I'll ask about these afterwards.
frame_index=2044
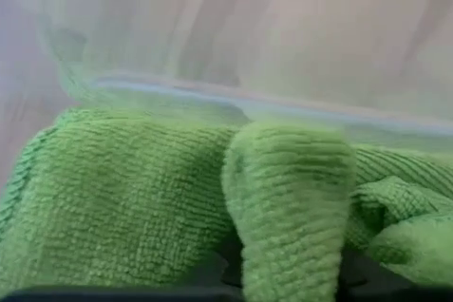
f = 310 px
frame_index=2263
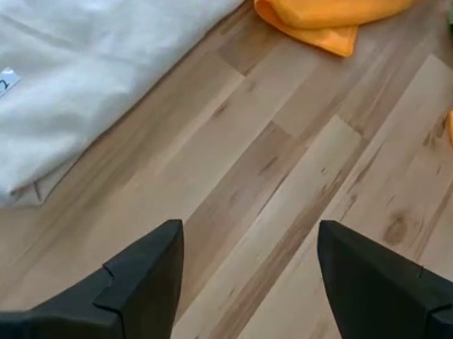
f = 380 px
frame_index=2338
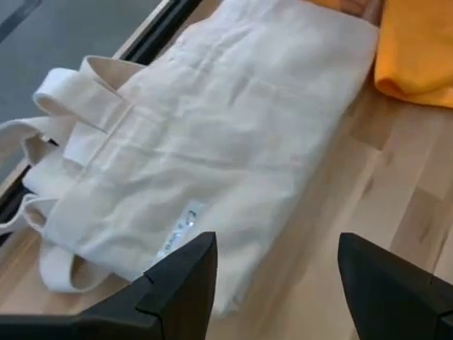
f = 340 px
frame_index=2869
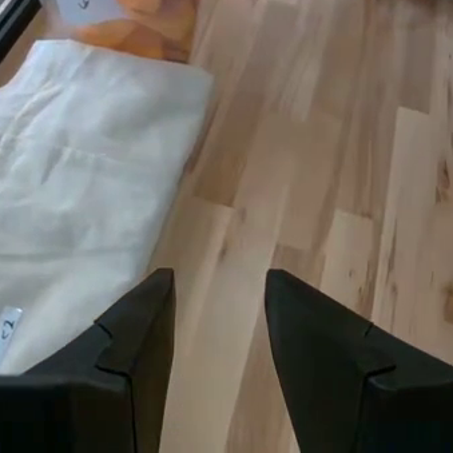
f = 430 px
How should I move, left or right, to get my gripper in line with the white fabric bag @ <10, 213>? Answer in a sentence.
Horizontally, the white fabric bag @ <10, 213> is offset from the gripper to the left.
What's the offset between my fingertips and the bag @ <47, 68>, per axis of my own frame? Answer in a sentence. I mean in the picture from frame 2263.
Reaching the bag @ <47, 68> means the fingers travel 14.5 cm left, 3.4 cm up and 19.9 cm forward.
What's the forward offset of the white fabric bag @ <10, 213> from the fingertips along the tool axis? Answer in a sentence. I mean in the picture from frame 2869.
Along the tool axis, the white fabric bag @ <10, 213> sits beyond the tool tip by 20.9 cm.
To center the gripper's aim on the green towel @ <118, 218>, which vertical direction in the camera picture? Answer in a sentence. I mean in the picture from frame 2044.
To aim directly at the green towel @ <118, 218>, the end effector must shift, in its own camera frame, up.
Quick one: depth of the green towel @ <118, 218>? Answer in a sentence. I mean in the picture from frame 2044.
Relative to the camera, the green towel @ <118, 218> sits at a depth of 8.7 cm.
